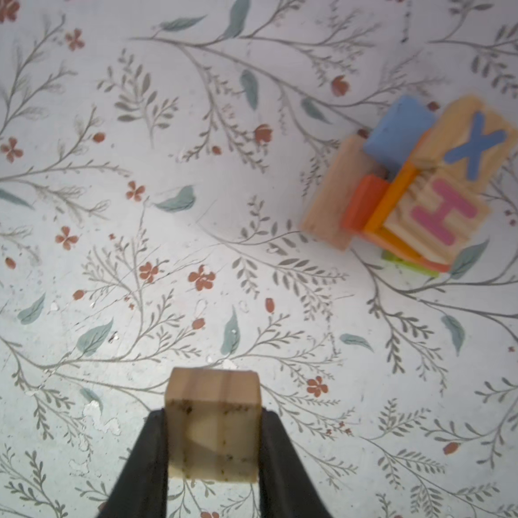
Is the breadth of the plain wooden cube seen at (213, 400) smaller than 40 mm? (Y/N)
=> Y.
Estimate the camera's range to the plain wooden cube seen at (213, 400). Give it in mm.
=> Roughly 86 mm.
